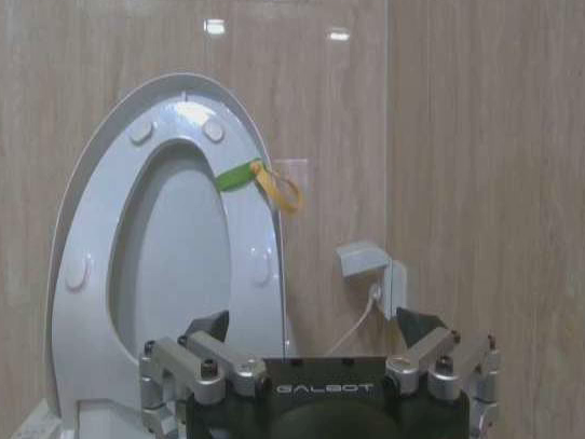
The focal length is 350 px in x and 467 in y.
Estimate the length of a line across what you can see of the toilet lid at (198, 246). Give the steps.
Physical size ≈ 36.5 cm
Edge pixels: (52, 253), (280, 243)
Apparent size = √((280 − 52)² + (253 − 243)²) = 228 px
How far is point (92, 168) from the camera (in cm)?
60.4
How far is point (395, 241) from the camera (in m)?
0.91
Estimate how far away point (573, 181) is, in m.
0.38
